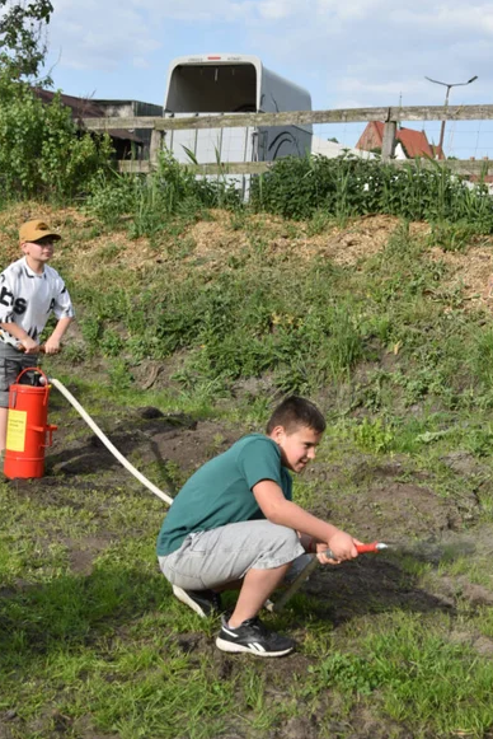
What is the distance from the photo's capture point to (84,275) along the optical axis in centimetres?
1114

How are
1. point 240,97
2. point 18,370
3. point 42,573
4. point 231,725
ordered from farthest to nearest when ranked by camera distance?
1. point 240,97
2. point 18,370
3. point 42,573
4. point 231,725

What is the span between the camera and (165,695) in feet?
10.4

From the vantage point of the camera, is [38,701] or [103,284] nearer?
[38,701]

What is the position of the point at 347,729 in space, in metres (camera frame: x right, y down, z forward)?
(0.38, 1.36, 3.03)

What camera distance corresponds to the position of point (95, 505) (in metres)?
5.40

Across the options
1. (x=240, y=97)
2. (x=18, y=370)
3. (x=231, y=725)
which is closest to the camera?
(x=231, y=725)

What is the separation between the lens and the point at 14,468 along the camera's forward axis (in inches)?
224

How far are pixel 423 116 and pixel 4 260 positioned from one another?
20.6 feet

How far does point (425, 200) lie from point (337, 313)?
2.43 metres

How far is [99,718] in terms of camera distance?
2.97 m

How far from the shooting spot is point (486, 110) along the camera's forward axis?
34.6ft

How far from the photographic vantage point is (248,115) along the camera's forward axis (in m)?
12.5

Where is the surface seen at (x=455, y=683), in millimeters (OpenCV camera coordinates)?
(861, 1292, 3316)

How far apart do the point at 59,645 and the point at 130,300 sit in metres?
7.10

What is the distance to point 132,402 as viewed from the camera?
8.45 metres

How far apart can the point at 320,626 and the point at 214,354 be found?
531 centimetres

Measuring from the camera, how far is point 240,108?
15.8 meters

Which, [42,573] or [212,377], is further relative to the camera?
[212,377]

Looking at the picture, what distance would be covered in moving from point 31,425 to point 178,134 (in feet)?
29.5

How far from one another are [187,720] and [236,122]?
10.8m

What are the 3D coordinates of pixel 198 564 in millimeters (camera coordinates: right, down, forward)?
(-212, 865, 3587)

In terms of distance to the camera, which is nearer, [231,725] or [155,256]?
[231,725]
